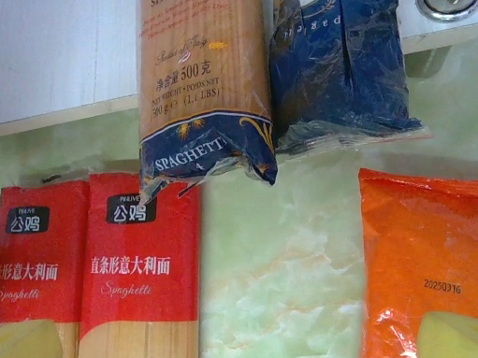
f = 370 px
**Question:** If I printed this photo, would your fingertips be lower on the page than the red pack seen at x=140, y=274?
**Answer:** Yes.

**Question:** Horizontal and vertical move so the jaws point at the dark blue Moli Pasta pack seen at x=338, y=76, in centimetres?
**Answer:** Needs 4.3 cm to the right and 5.2 cm up to point at the dark blue Moli Pasta pack seen at x=338, y=76.

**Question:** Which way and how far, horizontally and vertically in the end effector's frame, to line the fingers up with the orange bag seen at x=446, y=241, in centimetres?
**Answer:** The sideways and vertical offset from the gripper's axis to the orange bag seen at x=446, y=241 is 10.7 cm to the right and 2.8 cm down.

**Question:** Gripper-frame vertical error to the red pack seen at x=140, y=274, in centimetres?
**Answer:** For the arm to point straight at the red pack seen at x=140, y=274, its up/down shift in the gripper's own frame is 7.9 cm down.

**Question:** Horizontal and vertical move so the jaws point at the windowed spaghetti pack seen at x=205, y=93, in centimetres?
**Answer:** Needs 1.5 cm to the left and 4.2 cm up to point at the windowed spaghetti pack seen at x=205, y=93.

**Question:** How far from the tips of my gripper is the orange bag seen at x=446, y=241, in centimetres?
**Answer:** 14.1 cm from the fingertips.

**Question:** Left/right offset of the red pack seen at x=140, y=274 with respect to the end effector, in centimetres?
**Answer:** 6.2 cm to the left, more or less.

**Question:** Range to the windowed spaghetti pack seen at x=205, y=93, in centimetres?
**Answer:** About 17.5 cm.

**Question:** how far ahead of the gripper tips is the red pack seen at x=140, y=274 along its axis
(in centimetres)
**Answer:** Approx. 12.7 cm.

